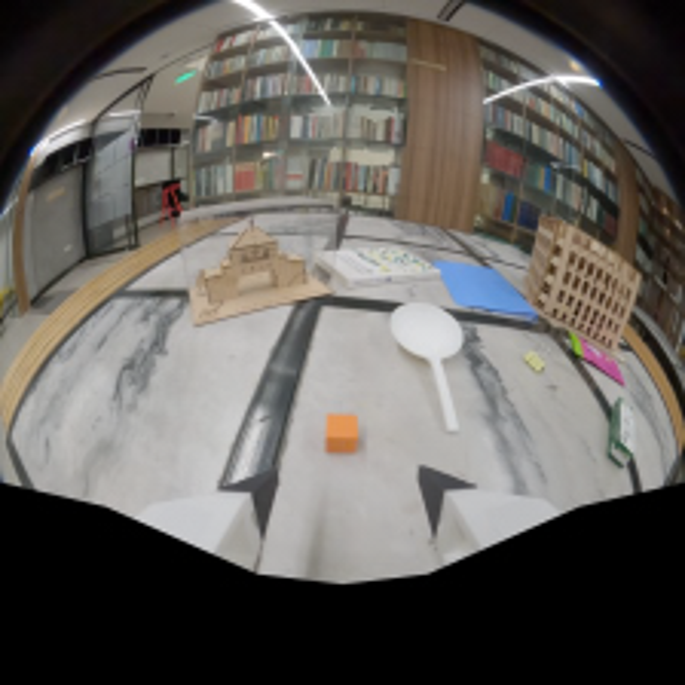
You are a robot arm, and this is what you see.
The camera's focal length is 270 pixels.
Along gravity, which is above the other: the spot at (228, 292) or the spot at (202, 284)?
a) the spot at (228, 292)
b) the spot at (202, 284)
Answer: b
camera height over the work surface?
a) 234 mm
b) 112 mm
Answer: a
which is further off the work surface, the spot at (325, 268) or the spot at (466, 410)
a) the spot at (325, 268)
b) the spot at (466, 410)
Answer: a
